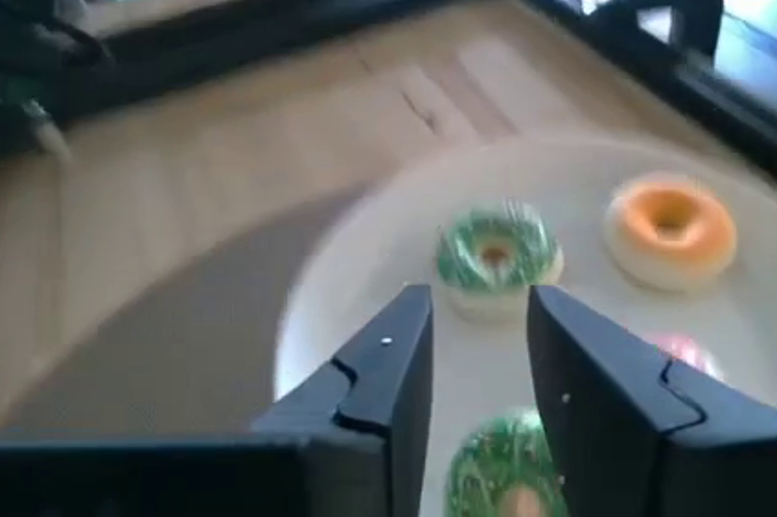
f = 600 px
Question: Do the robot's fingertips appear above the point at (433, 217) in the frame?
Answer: no

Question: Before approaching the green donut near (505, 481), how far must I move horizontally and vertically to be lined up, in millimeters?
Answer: right: 8 mm, then down: 62 mm

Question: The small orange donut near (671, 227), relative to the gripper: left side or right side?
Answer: right

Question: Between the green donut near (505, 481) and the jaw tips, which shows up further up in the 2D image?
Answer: the jaw tips

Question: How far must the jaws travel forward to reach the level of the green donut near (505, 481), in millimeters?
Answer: about 20 mm

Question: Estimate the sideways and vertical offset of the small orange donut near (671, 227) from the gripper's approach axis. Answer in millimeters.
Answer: right: 78 mm, then down: 29 mm

